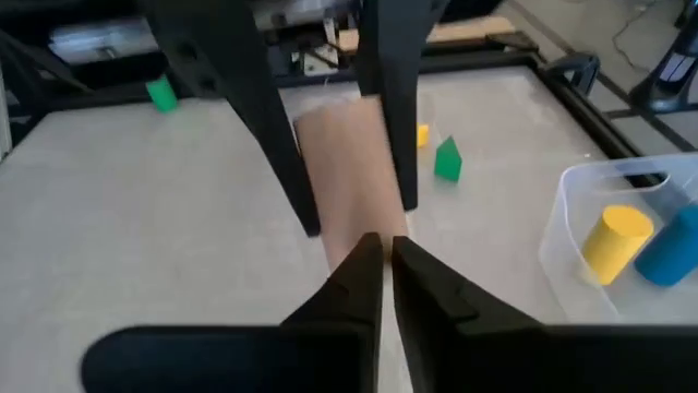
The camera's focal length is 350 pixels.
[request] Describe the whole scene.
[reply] Dark gripper fingers are seen close up around a tan block above a pale grey surface with a black frame. Small green and yellow blocks lie farther back on the surface. On the right, a clear plastic container holds a yellow cylinder and a blue object.
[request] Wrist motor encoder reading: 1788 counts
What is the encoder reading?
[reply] 1788 counts
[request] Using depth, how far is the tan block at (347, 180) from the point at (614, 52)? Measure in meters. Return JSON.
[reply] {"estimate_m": 2.740}
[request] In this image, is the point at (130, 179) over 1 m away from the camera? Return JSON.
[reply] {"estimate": false}
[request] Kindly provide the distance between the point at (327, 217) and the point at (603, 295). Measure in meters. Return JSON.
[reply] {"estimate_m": 0.202}
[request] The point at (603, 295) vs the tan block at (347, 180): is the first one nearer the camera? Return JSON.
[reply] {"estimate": false}
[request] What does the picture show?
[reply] It shows black gripper fingers around a tan block over a light tabletop, with coloured blocks and a clear container nearby.
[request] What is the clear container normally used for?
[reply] It is normally used to hold or store small items.
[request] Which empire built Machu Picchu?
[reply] The Inca Empire
